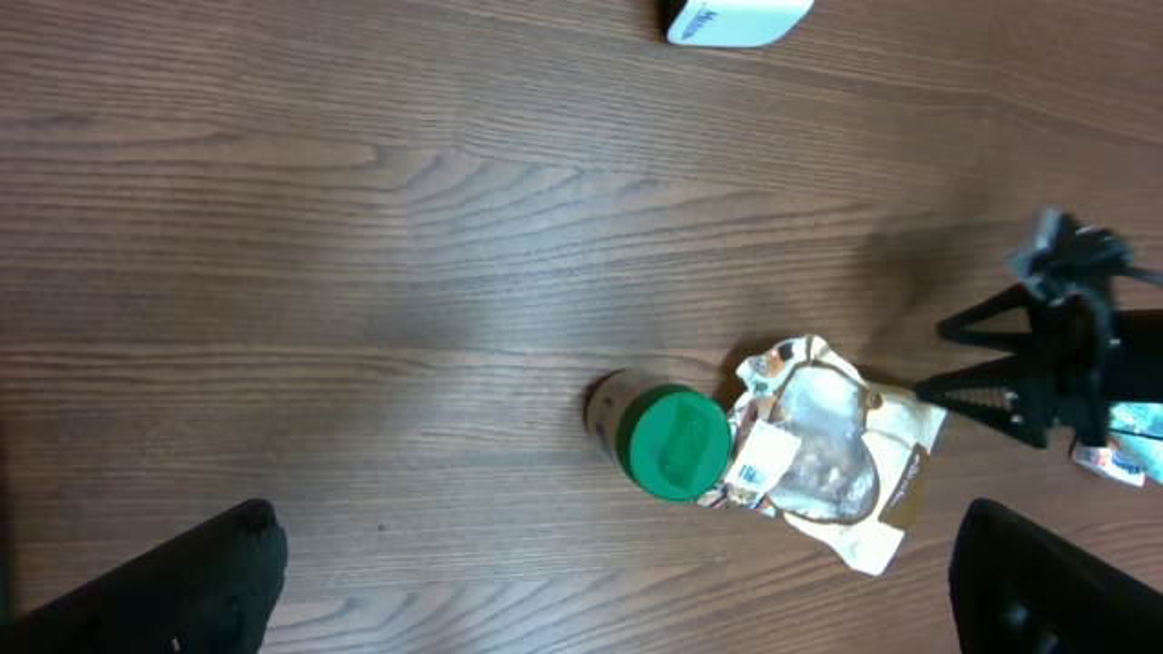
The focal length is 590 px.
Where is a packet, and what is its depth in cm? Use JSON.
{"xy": [833, 433], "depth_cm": 44.9}
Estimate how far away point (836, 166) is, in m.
0.455
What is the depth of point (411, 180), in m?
0.366
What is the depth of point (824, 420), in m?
0.446
